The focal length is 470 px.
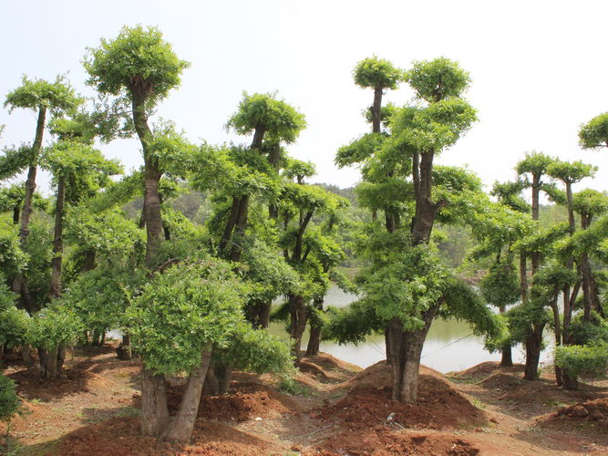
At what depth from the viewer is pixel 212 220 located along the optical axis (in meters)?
16.0

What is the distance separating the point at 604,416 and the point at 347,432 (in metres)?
6.39

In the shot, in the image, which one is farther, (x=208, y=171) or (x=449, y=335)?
(x=449, y=335)

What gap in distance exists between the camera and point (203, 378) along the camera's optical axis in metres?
8.97

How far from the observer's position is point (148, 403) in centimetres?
874

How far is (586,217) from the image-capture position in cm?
1585

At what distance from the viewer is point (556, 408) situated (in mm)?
13728

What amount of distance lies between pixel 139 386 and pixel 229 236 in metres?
5.55

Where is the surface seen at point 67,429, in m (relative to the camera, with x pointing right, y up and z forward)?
(-4.77, -4.06, 9.55)

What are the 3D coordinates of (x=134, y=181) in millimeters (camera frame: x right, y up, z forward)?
(-3642, 990, 10151)

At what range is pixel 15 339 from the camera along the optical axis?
866 cm

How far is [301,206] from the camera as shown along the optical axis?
50.4 feet

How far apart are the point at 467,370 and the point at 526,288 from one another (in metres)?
5.67

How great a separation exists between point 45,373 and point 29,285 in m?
2.84

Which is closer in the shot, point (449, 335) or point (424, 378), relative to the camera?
point (424, 378)

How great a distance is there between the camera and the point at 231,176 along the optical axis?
31.2 ft

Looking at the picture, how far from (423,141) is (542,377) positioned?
1286 cm

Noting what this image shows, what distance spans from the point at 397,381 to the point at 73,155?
9.68 meters

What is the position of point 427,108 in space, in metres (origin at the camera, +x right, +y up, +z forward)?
(2.96, 2.86, 11.34)

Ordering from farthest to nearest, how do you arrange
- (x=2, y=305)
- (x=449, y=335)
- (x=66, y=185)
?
(x=449, y=335) → (x=66, y=185) → (x=2, y=305)

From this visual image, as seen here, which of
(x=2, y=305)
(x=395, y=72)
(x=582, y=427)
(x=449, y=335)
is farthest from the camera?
(x=449, y=335)

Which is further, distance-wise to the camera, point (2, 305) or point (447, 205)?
point (447, 205)

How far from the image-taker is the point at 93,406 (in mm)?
11476
